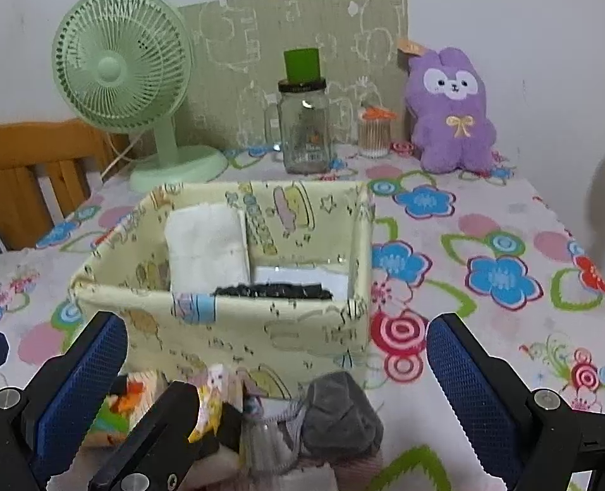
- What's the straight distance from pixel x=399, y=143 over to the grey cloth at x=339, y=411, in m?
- 0.571 m.
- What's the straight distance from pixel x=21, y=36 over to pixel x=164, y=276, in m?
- 0.726 m.
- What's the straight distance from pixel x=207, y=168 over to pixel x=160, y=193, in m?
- 0.279 m.
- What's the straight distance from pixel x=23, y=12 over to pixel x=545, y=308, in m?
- 1.024 m.
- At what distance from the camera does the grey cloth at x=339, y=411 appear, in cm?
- 19.8 cm.
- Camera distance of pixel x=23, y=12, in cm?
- 56.6 cm.
